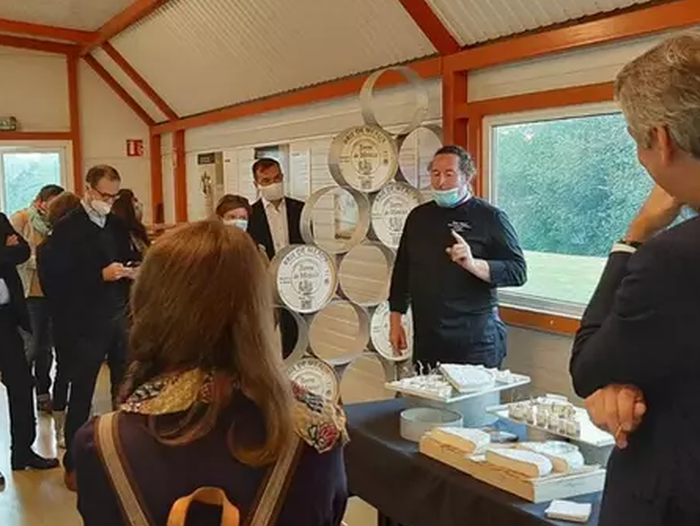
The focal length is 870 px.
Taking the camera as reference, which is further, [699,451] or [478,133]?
[478,133]

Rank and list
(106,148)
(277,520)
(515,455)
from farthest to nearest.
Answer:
(106,148) → (515,455) → (277,520)

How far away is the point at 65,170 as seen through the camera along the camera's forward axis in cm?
961

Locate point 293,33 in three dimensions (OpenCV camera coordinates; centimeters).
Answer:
(-40, -161, 611)

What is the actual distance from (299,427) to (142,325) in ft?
0.96

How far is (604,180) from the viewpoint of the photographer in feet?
13.9

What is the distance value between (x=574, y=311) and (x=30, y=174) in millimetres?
7064

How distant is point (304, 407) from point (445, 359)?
262cm

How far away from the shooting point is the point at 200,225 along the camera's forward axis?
4.55 feet

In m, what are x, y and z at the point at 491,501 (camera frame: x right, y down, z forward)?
(0.37, 0.64, 2.37)

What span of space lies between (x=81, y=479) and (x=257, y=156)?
6.40 m

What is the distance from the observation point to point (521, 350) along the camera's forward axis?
4.60 meters

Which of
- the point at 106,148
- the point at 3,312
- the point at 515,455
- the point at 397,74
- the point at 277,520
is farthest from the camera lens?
the point at 106,148

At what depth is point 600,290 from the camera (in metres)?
1.49

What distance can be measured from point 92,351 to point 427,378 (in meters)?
2.11

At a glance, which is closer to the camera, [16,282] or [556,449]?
[556,449]

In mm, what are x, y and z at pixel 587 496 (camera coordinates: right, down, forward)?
(613, 608, 2331)

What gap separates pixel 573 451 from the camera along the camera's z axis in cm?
244

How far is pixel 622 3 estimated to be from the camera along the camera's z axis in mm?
3854

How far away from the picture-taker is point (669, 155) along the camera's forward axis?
1.40 m

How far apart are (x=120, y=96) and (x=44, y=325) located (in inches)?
187

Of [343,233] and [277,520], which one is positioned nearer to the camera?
[277,520]

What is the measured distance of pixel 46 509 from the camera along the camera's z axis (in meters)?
4.07
